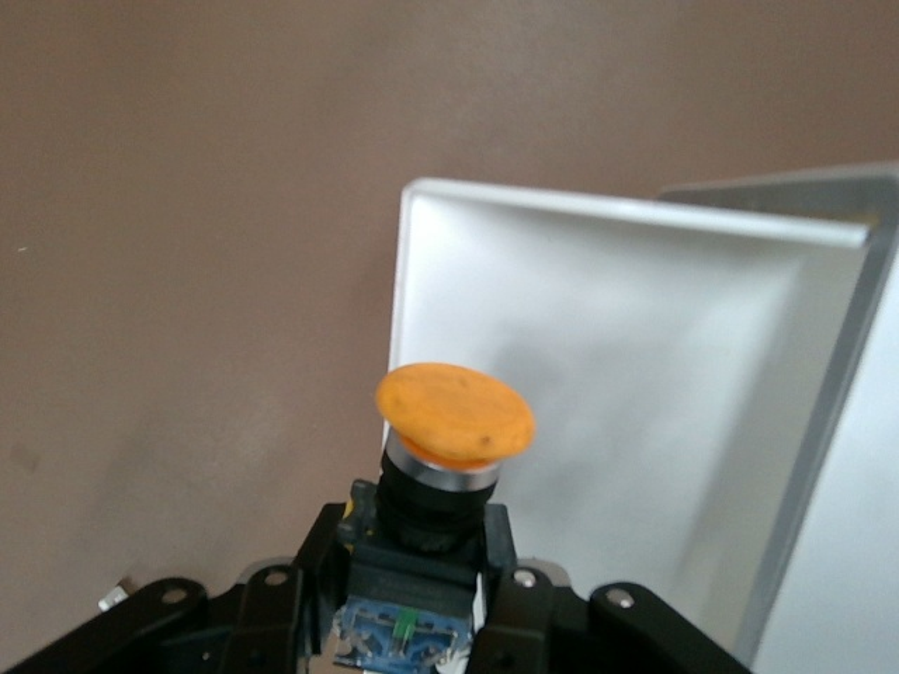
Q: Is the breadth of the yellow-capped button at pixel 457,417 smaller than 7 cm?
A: yes
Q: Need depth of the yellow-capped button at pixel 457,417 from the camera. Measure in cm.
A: Roughly 12.6 cm from the viewpoint.
